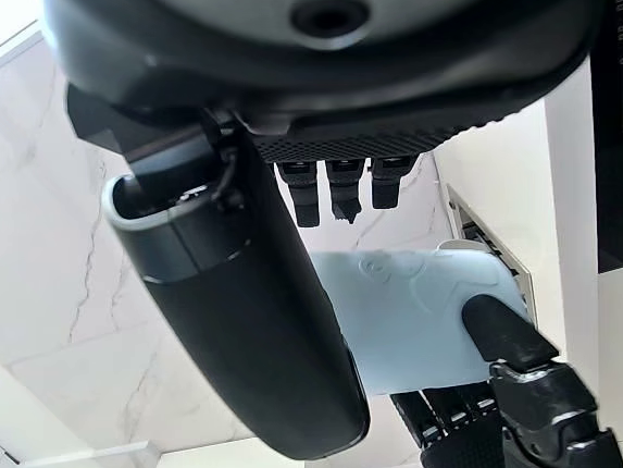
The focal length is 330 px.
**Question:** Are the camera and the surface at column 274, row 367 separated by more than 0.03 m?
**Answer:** Yep.

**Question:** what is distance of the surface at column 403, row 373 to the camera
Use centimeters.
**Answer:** 15.3

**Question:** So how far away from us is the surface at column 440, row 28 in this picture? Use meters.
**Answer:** 0.047

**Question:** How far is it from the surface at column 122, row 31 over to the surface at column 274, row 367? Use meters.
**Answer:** 0.071

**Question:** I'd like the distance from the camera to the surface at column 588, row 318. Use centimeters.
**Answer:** 42.4

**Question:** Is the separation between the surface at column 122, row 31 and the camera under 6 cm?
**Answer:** Yep.

